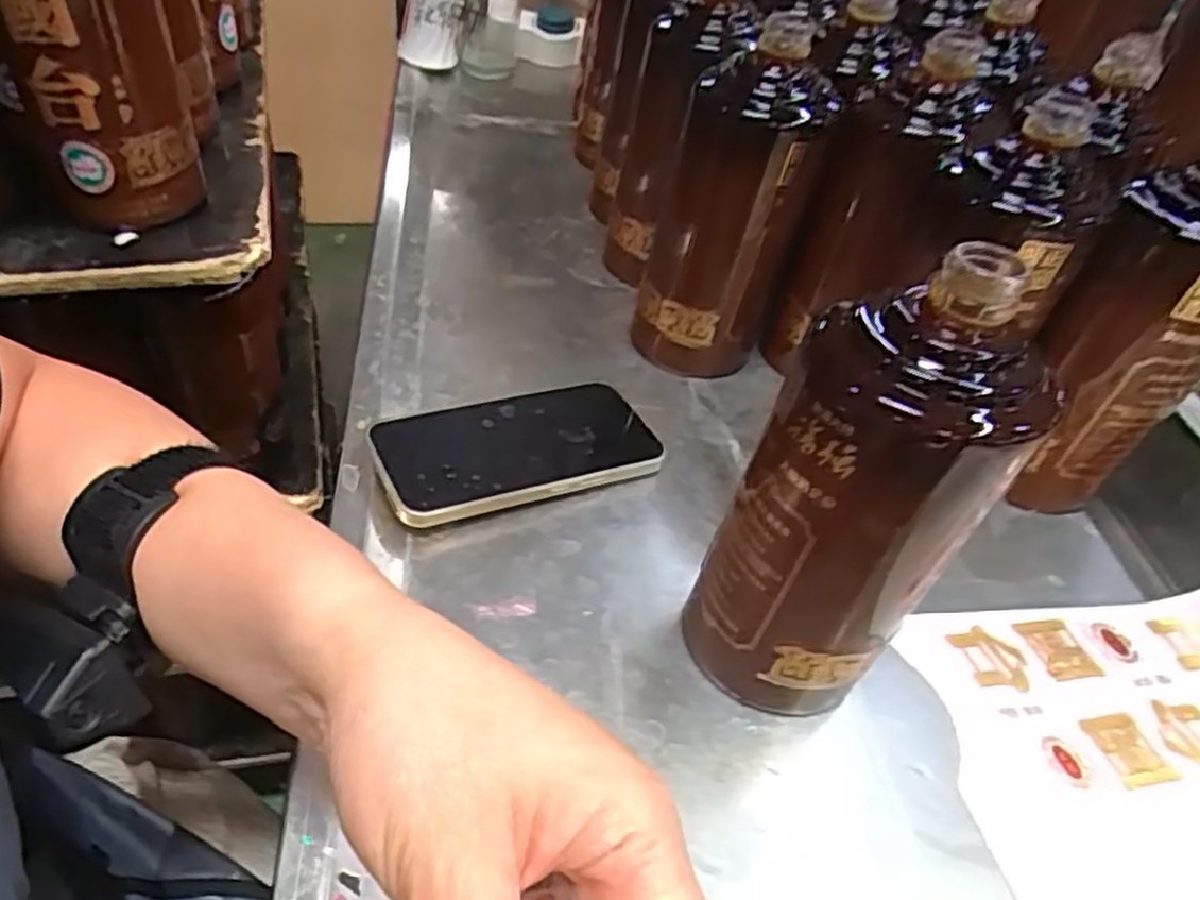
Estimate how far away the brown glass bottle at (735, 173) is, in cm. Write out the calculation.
Edge pixels: (799, 16), (668, 371)
True span parallel to the image plane ~ 22.7 cm
Apparent span = sqrt((799 - 668)**2 + (371 - 16)**2) = 378 px
Focal length ~ 800 px
Depth = focal length * true span / apparent span = 800 * 22.7 / 378 = 48.0 cm
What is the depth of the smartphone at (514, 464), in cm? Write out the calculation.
Edge pixels: (381, 485), (645, 423)
True span parallel to the image plane ~ 15.0 cm
Apparent span = sqrt((645 - 381)**2 + (485 - 423)**2) = 271 px
Depth = focal length * true span / apparent span = 800 * 15.0 / 271 = 44.3 cm
